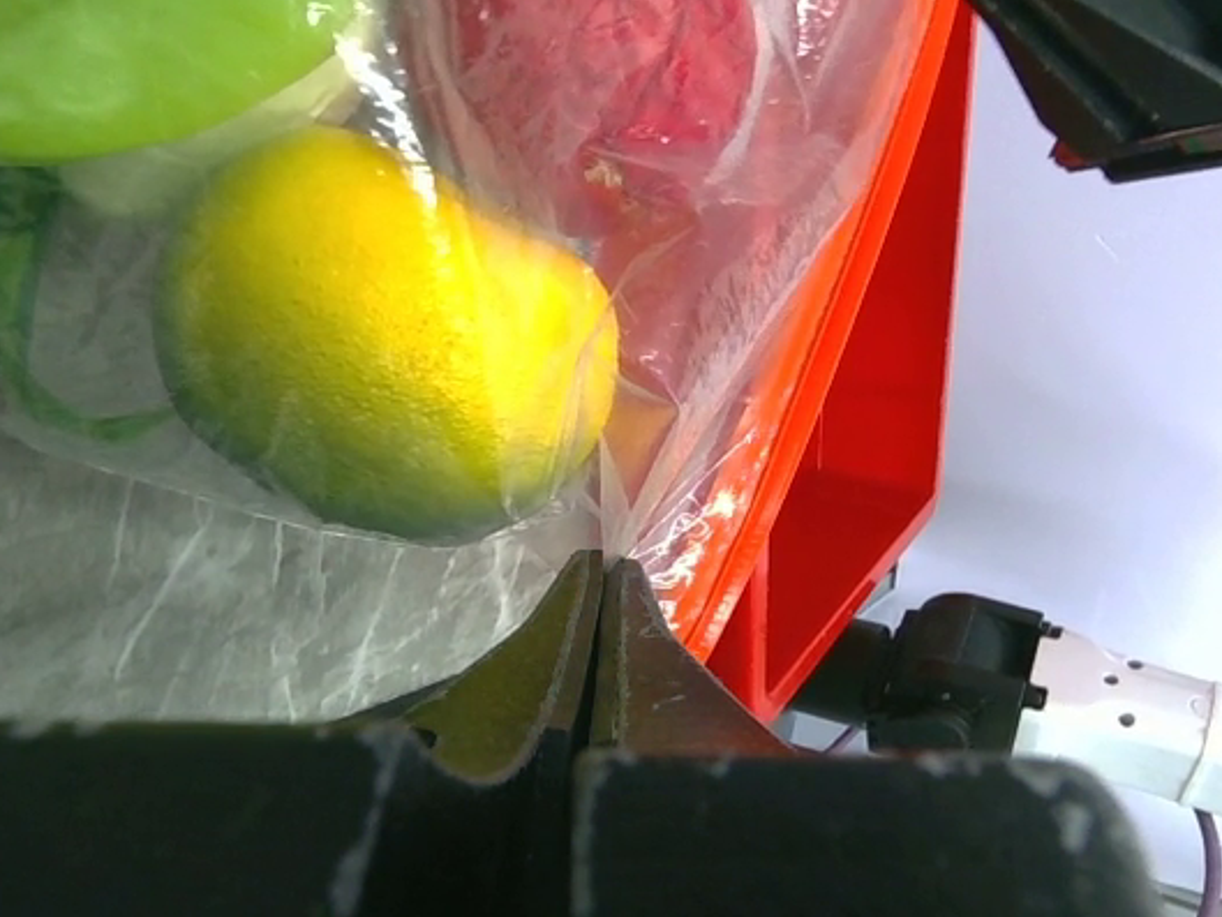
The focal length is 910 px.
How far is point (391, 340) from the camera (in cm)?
11.9
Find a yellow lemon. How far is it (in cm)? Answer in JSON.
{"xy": [384, 336], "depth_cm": 11.9}
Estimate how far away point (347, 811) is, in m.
0.03
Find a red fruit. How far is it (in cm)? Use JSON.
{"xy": [592, 24], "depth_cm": 15.1}
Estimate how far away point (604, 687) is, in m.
0.09
